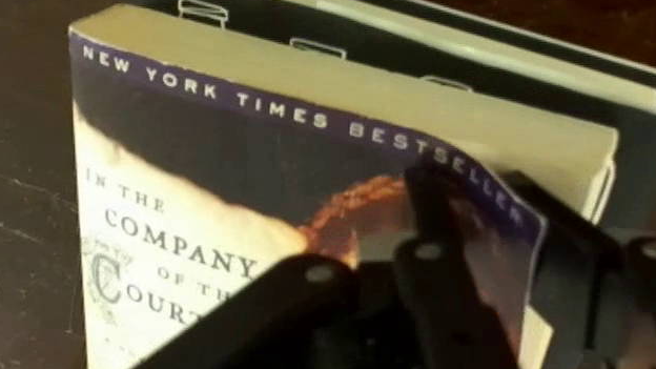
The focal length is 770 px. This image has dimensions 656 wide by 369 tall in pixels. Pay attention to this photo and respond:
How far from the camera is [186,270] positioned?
0.624 ft

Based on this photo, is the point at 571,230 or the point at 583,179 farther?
the point at 583,179

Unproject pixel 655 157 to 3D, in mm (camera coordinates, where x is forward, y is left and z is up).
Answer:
(171, -73, 6)

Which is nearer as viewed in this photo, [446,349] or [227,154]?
[446,349]

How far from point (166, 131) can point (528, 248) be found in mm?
86

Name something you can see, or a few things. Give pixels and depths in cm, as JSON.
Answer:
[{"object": "white book", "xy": [163, 233], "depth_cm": 18.9}, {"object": "thicker dark-covered book", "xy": [394, 26], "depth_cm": 19.0}]

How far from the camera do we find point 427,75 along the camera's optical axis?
0.615 ft

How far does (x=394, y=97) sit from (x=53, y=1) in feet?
0.47

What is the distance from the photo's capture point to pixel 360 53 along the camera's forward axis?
0.19m

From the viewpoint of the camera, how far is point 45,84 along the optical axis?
0.885ft

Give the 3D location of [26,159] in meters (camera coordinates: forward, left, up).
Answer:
(0.291, 0.113, 0.010)

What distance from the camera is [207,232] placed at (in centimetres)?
18.3

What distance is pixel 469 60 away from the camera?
18.2cm

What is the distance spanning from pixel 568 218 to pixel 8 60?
0.21 m

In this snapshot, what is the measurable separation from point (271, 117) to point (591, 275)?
74 millimetres

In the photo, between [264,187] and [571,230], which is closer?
[571,230]

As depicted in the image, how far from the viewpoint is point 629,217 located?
17.7cm

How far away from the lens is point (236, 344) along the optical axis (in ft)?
0.34
